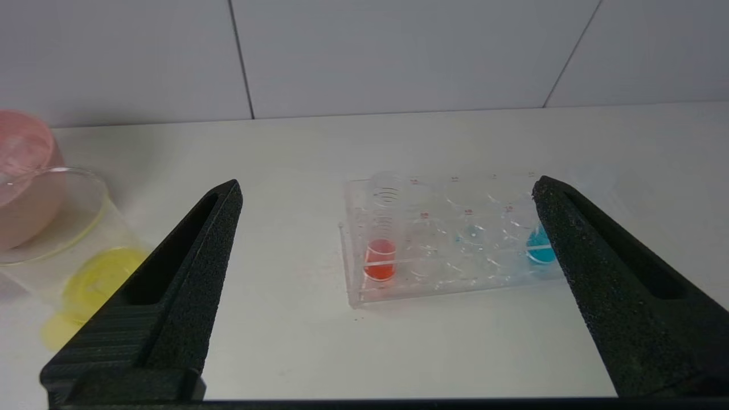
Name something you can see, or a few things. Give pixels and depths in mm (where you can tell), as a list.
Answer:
- pink bowl (25, 176): 258 mm
- clear glass beaker (69, 250)

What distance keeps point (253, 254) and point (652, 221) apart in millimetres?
434

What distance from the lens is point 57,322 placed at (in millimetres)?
297

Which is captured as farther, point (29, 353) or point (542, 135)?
point (542, 135)

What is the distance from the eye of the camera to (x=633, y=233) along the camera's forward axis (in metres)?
0.396

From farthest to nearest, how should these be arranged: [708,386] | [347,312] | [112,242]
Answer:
[347,312], [112,242], [708,386]

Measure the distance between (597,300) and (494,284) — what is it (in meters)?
0.275

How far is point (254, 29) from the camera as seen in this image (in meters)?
0.380

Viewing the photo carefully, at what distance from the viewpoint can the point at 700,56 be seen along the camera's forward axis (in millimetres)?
496

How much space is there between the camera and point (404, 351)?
0.304 metres

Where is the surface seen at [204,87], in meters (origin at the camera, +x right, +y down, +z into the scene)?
(-0.182, -0.132, 0.424)

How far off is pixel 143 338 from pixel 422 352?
275 millimetres

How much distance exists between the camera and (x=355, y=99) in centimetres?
46.9

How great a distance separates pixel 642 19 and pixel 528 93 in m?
0.144

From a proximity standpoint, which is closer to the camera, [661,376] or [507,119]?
[661,376]

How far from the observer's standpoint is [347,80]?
1.463 ft

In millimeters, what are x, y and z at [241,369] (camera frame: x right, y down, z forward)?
(-94, 131, 287)

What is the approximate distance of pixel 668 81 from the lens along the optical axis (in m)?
0.522
